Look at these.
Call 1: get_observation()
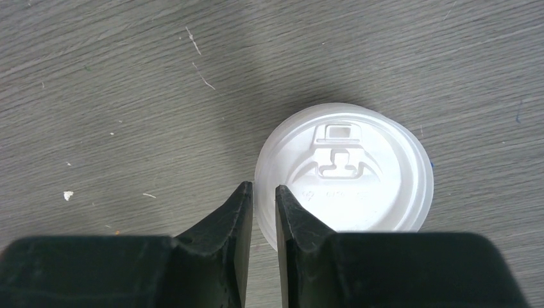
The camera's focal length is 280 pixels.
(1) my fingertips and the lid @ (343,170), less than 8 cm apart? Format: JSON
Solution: {"estimate": true}
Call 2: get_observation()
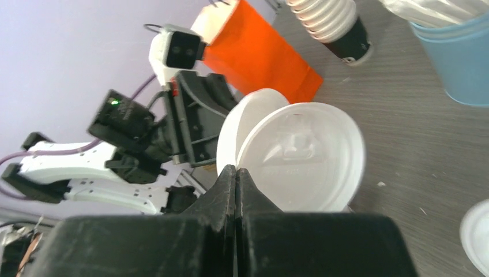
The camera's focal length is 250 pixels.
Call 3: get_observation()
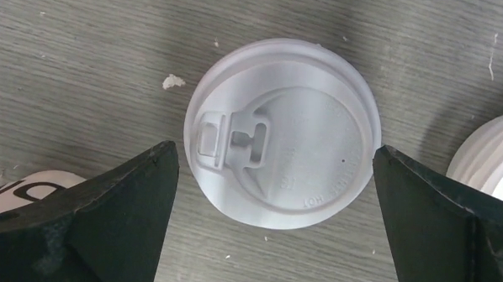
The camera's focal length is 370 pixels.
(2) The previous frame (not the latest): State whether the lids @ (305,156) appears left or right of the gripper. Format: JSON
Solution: {"estimate": "right"}
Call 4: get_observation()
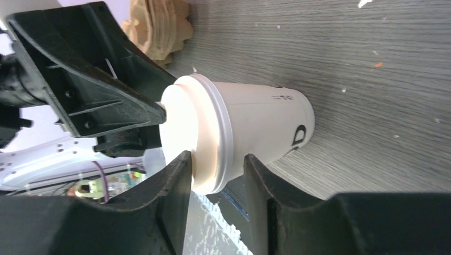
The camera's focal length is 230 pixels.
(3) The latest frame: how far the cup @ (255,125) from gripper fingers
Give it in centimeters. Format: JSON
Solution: {"estimate_cm": 3.4}
